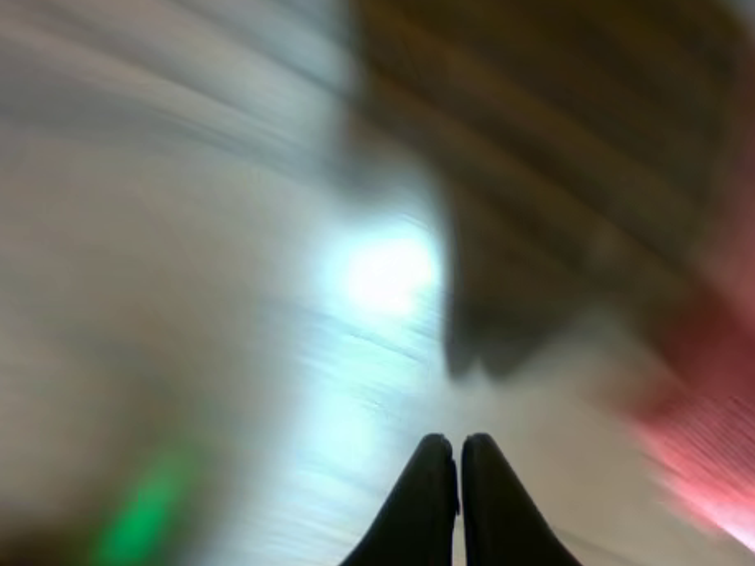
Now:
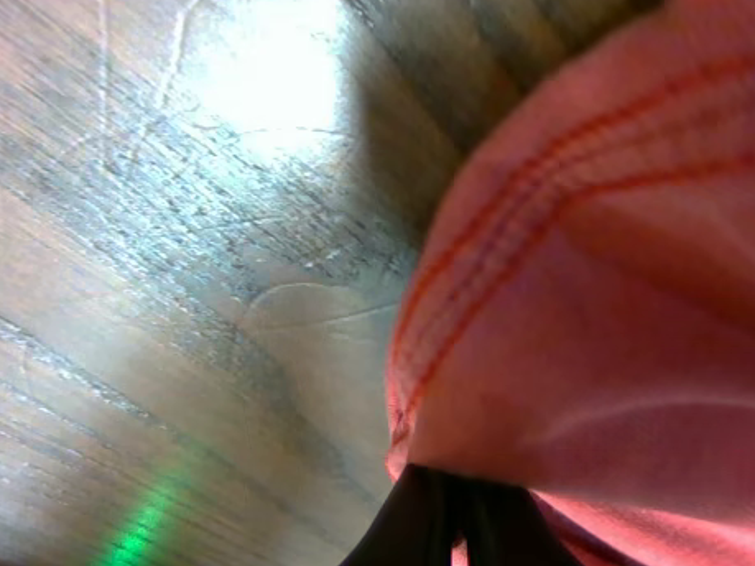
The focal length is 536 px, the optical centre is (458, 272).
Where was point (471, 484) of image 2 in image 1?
on the gripper
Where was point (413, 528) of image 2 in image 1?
on the gripper
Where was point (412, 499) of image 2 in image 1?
on the gripper
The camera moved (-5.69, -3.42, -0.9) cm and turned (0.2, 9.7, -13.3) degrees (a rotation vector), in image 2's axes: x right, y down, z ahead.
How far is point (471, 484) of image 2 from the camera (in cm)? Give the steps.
Match in image 1: it moves with the camera, so can't triangulate
Estimated depth ≈ 7.4 cm
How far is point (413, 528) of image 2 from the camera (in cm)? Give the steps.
Match in image 1: it moves with the camera, so can't triangulate
Estimated depth ≈ 6.1 cm
